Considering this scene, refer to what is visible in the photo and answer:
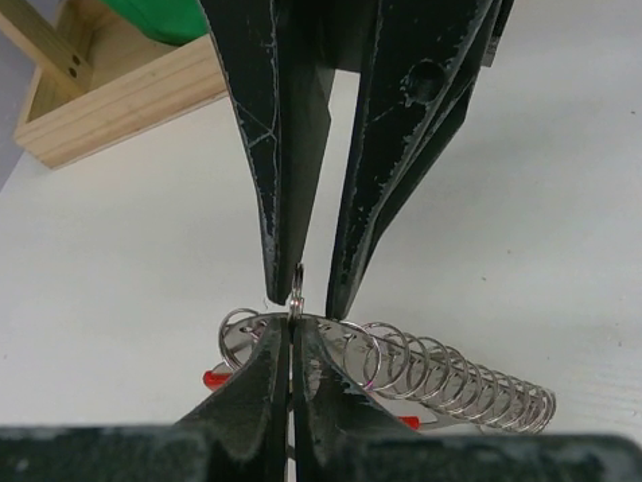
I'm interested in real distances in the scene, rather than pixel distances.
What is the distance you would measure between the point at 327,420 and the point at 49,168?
0.555 metres

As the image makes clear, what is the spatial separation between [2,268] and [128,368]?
8.74 inches

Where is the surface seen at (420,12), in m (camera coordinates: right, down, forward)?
(0.018, -0.041, 0.097)

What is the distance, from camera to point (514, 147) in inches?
12.70

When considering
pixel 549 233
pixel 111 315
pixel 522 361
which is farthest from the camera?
pixel 111 315

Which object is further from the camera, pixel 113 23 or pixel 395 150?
pixel 113 23

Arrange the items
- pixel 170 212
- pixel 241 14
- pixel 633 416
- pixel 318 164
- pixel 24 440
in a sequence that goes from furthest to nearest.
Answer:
pixel 170 212
pixel 633 416
pixel 318 164
pixel 241 14
pixel 24 440

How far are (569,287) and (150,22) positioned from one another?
1.295ft

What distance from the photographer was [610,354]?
244 mm

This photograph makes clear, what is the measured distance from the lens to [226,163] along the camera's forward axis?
42.7 centimetres

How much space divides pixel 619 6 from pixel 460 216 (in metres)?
0.176

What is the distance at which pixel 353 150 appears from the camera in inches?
4.85

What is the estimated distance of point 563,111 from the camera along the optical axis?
1.055 ft

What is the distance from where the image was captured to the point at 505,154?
32.3cm

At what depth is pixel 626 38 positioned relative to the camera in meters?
0.330

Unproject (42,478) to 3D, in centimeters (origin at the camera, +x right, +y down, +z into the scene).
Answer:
(-1.7, 1.5, 3.1)

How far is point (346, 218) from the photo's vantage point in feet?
0.437

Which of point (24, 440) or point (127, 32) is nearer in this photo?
point (24, 440)

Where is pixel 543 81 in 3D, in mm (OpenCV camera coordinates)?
(140, -100, 339)

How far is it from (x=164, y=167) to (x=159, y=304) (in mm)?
139

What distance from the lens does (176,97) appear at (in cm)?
47.2

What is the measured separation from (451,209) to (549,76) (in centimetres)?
11.0

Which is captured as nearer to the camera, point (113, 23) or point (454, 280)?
point (454, 280)
